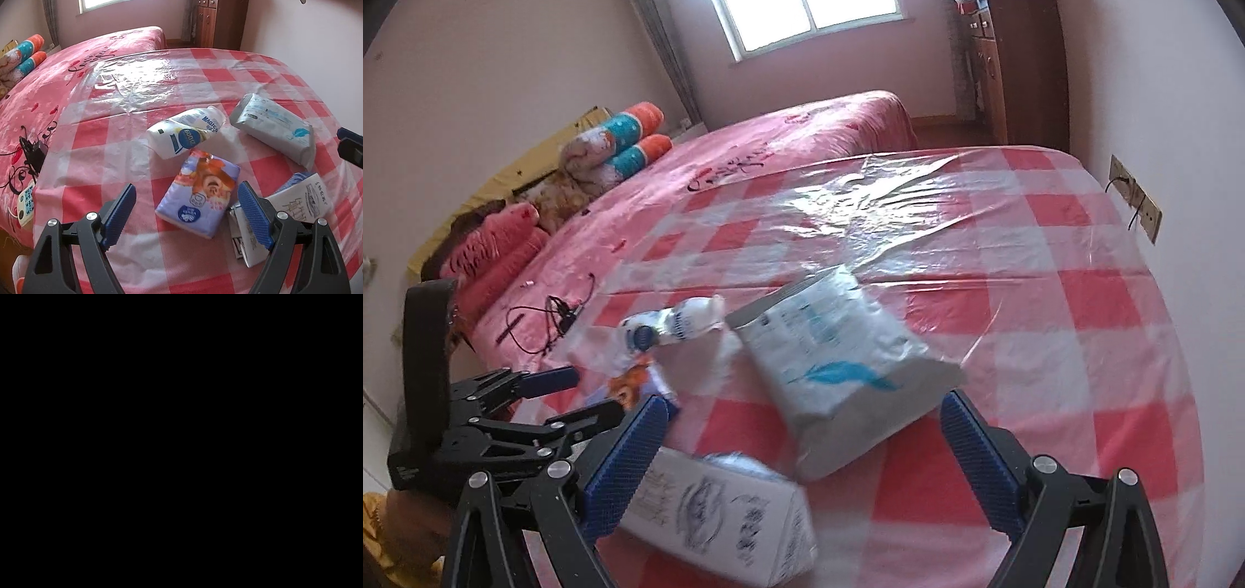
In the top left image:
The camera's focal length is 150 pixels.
Prompt: Where along the depth axis is the purple tissue pack @ (201, 193), counting from the camera?
[1] 191 millimetres
[2] 123 millimetres
Response: [2]

Prompt: Where along the depth axis is the wooden cabinet @ (219, 17), counting from the camera?
[1] 607 millimetres
[2] 1031 millimetres
Response: [2]

Prompt: Where along the depth axis is the checked plastic sheet @ (143, 268), counting from the camera?
[1] 50 millimetres
[2] 106 millimetres
[3] 23 millimetres
Response: [2]

Prompt: Where along the depth axis is the grey-white wipes pack @ (274, 128), counting from the camera?
[1] 173 millimetres
[2] 88 millimetres
Response: [1]

Prompt: Where along the depth axis is the white squeezed pouch @ (186, 133), counting from the camera?
[1] 100 millimetres
[2] 152 millimetres
Response: [2]

Prompt: Where along the depth axis is pixel (135, 65), counting from the camera?
[1] 201 millimetres
[2] 304 millimetres
Response: [2]

Prompt: Determine whether pixel (112, 46) or pixel (297, 216) is closer to the camera.
[1] pixel (297, 216)
[2] pixel (112, 46)
Response: [1]

Prompt: depth check: pixel (165, 138) vs pixel (278, 49), which is farther
[1] pixel (278, 49)
[2] pixel (165, 138)
Response: [1]

